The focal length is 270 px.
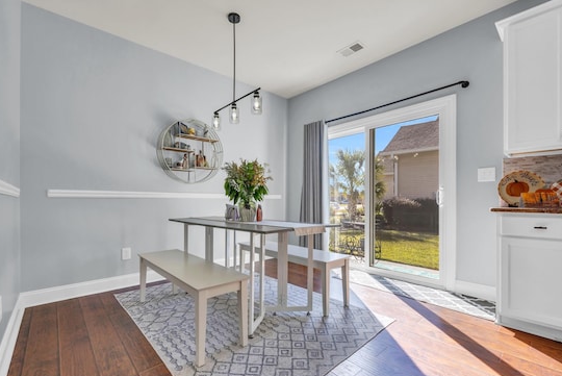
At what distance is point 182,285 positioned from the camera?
1.68m

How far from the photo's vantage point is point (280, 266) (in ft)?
7.30

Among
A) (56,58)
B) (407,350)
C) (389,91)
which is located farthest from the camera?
(389,91)

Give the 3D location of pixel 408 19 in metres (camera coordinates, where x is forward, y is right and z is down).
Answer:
(2.74, 1.21, -1.61)

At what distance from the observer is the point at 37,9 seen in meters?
2.41

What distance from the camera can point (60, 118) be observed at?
8.18 feet

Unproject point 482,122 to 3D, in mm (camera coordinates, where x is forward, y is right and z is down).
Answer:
(2709, 1900, -615)

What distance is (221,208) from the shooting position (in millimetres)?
3720

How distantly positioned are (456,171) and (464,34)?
1.35 metres

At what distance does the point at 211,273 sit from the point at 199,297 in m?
0.32

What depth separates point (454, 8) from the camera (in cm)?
263

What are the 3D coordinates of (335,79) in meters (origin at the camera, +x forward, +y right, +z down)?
(4.02, 0.77, -1.54)

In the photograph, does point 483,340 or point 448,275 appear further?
point 448,275

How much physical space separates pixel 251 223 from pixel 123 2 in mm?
2238

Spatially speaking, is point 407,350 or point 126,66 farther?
point 126,66

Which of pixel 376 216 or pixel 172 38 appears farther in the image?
pixel 376 216

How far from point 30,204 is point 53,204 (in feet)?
0.52

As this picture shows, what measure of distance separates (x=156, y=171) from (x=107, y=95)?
2.96 ft

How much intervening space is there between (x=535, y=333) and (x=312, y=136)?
3166 millimetres

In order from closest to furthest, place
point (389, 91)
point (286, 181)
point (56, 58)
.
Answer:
point (56, 58) < point (389, 91) < point (286, 181)

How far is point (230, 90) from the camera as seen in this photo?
3.86 metres

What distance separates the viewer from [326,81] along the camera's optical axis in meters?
4.11

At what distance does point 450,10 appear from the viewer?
2.66 m
